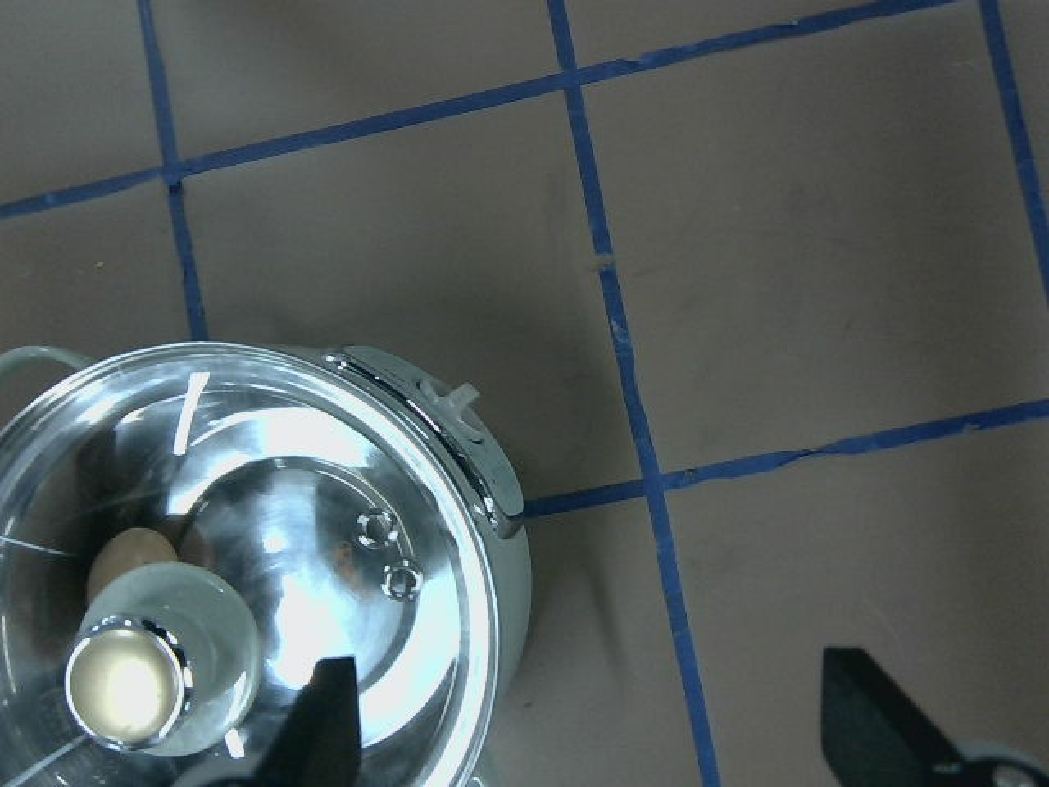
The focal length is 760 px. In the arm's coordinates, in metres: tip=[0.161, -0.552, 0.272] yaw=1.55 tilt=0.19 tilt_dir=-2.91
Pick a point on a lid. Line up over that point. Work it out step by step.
Lid: pixel (304, 494)
Going straight down, the gripper lands at: (576, 529)
Error right in the image ≈ -0.142 m
Error up in the image ≈ 0.026 m
Image right, in the arm's axes = (cos(yaw), sin(yaw)) = (cos(1.55), sin(1.55)) = (0.021, 1.000)
Image up, in the arm's axes = (-sin(yaw), cos(yaw)) = (-1.000, 0.021)
Move = error right · image right + error up · image up = -0.142 · (0.021, 1.000) + 0.026 · (-1.000, 0.021) = (-0.029, -0.141) m
New position = tip + move = (0.161, -0.552) + (-0.029, -0.141) = (0.132, -0.693) m
Length of the move = √((-0.029)² + (-0.141)²) = 0.144 m
Lined up before the move (within 0.02 m)? 0.144 ≥ 0.02, so no
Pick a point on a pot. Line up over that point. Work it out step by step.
Pot: pixel (512, 574)
Going straight down, the gripper lands at: (576, 529)
Error right in the image ≈ -0.029 m
Error up in the image ≈ -0.009 m
Image right, in the arm's axes = (cos(yaw), sin(yaw)) = (cos(1.55), sin(1.55)) = (0.021, 1.000)
Image up, in the arm's axes = (-sin(yaw), cos(yaw)) = (-1.000, 0.021)
Move = error right · image right + error up · image up = -0.029 · (0.021, 1.000) + (-0.009) · (-1.000, 0.021) = (0.008, -0.029) m
New position = tip + move = (0.161, -0.552) + (0.008, -0.029) = (0.169, -0.581) m
Length of the move = √(0.008² + (-0.029)²) = 0.030 m
Lined up before the move (within 0.02 m)? 0.030 ≥ 0.02, so no
